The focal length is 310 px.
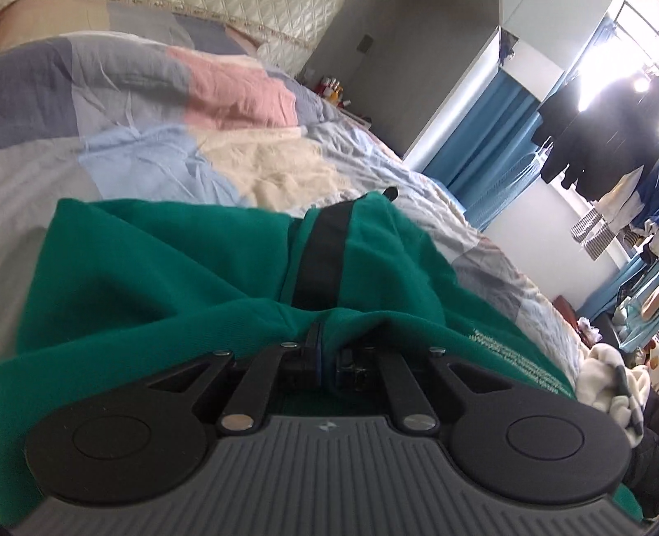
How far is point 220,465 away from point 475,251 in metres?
0.702

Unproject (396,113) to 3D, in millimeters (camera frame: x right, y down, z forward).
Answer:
(303, -674, 1304)

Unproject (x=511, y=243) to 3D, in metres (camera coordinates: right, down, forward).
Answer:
(1.360, -0.124, 2.058)

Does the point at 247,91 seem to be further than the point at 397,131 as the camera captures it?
No

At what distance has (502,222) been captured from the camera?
6.700 ft

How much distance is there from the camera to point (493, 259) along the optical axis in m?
0.683

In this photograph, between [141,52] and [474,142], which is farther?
[474,142]

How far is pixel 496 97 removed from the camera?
1692 mm

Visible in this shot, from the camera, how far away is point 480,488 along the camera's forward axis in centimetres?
3.9

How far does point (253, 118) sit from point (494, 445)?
525mm

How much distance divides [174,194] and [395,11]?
4.775 feet

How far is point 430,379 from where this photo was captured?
0.083 metres

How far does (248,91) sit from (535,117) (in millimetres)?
1980

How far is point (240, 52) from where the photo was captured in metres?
0.552

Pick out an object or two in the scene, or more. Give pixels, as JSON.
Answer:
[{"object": "green garment", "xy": [173, 280]}]

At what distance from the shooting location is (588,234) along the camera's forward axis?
1438 mm

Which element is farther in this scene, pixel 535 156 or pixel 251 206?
pixel 535 156

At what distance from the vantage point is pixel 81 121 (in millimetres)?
236
